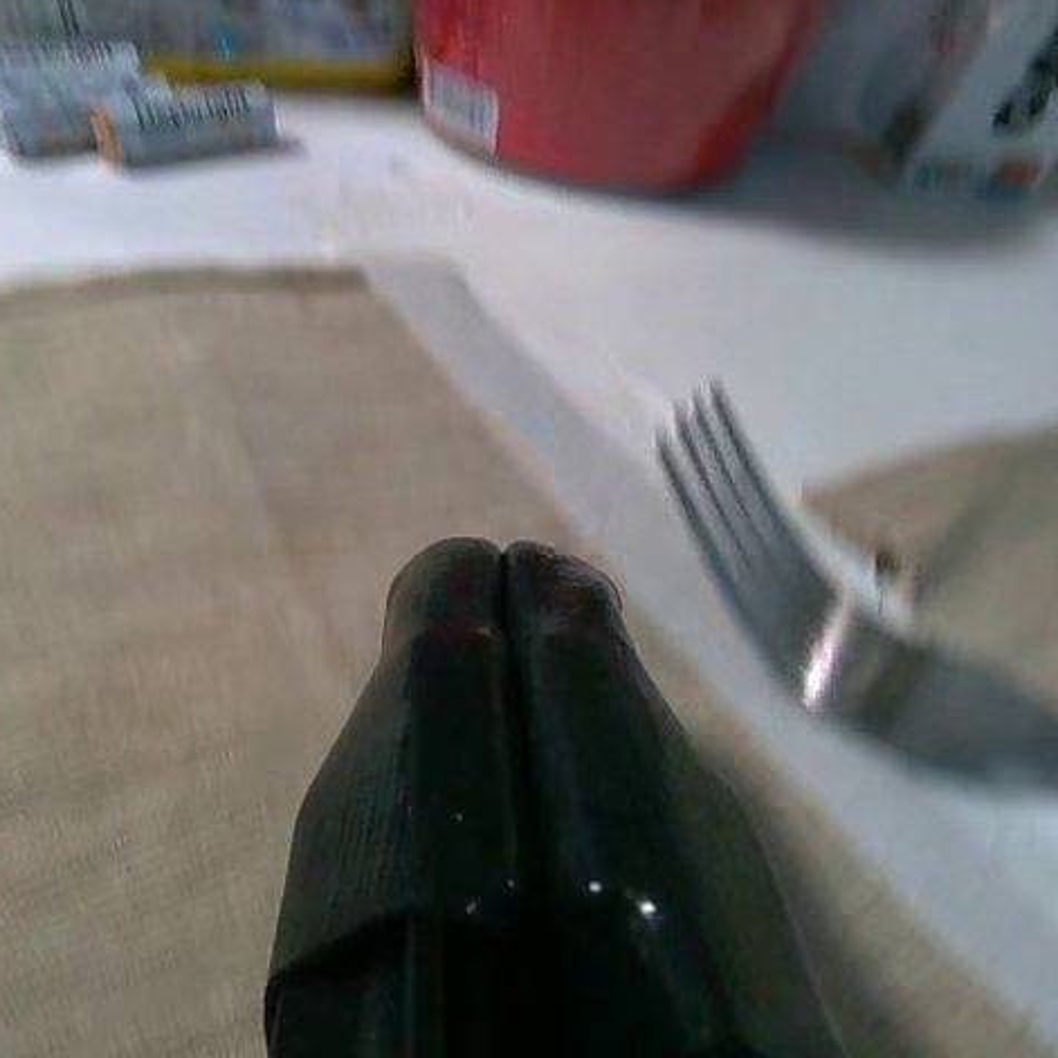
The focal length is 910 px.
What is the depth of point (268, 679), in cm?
11.8
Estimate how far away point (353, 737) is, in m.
0.077
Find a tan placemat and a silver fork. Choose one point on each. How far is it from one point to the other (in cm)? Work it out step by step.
Tan placemat: pixel (48, 551), depth ≈ 12.9 cm
Silver fork: pixel (856, 670), depth ≈ 13.2 cm
Difference in the image plane ≈ 11.9 cm
Depth difference = 13.2 - 12.9 = 0.3 cm
Straight-line distance = sqrt(difference in the image plane^2 + depth difference^2) = sqrt(11.9^2 + 0.3^2) = 11.9 cm
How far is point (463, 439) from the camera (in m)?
0.163
